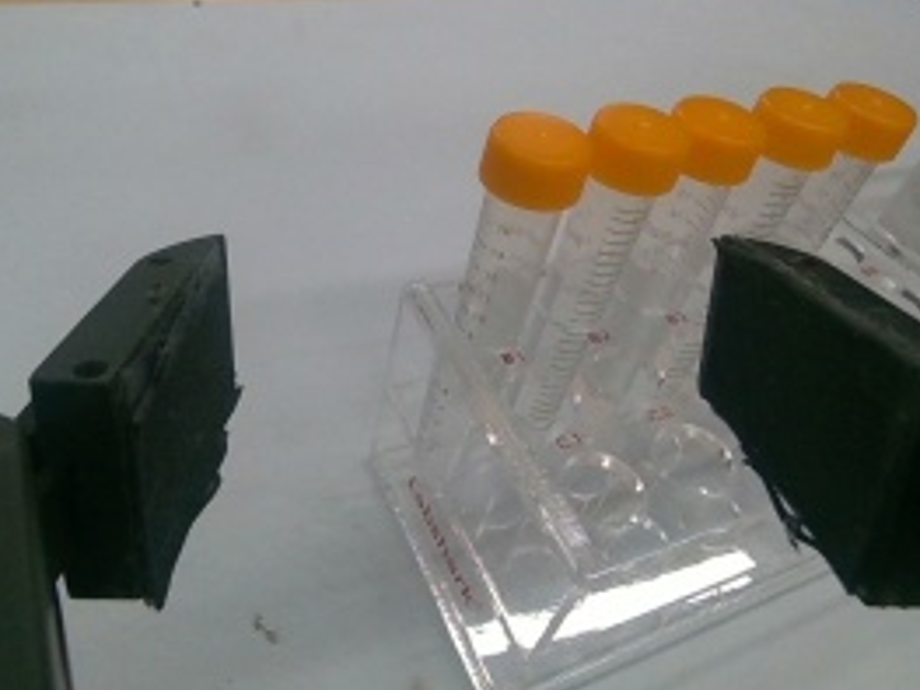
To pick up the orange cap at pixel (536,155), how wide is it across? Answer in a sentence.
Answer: My estimate is 1.9 centimeters.
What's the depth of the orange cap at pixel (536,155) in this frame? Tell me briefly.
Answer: About 14.3 centimeters from the camera.
